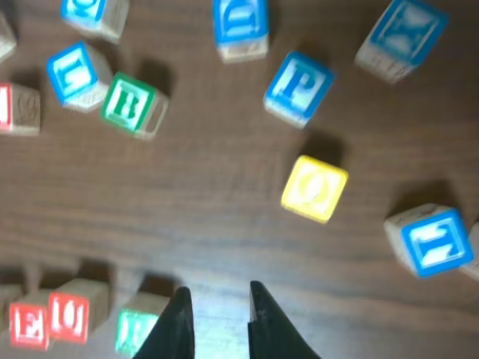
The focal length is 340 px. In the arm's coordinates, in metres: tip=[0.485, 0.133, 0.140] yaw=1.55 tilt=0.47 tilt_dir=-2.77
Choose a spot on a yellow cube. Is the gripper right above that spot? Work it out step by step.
Yellow cube: at (313, 190)
Where the gripper would land: (251, 238)
Offset right in the image: about 0.038 m
Offset up in the image: about 0.034 m
Image right, in the arm's axes = (cos(yaw), sin(yaw)) = (cos(1.55), sin(1.55)) = (0.021, 1.000)
Image up, in the arm's axes = (-sin(yaw), cos(yaw)) = (-1.000, 0.021)
Move = offset right * image right + offset up * image up = 0.038 * (0.021, 1.000) + 0.034 * (-1.000, 0.021) = (-0.033, 0.039) m
New position = tip + move = (0.485, 0.133) + (-0.033, 0.039) = (0.452, 0.172) m
Length of the move = sqrt((-0.033)^2 + 0.039^2) = 0.051 m
Lined up (within 0.02 m)? 0.051 >= 0.02, so no
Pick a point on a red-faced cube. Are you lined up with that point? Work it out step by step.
Red-faced cube: at (6, 101)
Where the gripper would land: (251, 238)
Offset right in the image: about -0.166 m
Offset up in the image: about 0.093 m
Image right, in the arm's axes = (cos(yaw), sin(yaw)) = (cos(1.55), sin(1.55)) = (0.021, 1.000)
Image up, in the arm's axes = (-sin(yaw), cos(yaw)) = (-1.000, 0.021)
Move = offset right * image right + offset up * image up = -0.166 * (0.021, 1.000) + 0.093 * (-1.000, 0.021) = (-0.096, -0.164) m
New position = tip + move = (0.485, 0.133) + (-0.096, -0.164) = (0.389, -0.031) m
Length of the move = sqrt((-0.096)^2 + (-0.164)^2) = 0.190 m
Lined up (within 0.02 m)? 0.190 >= 0.02, so no
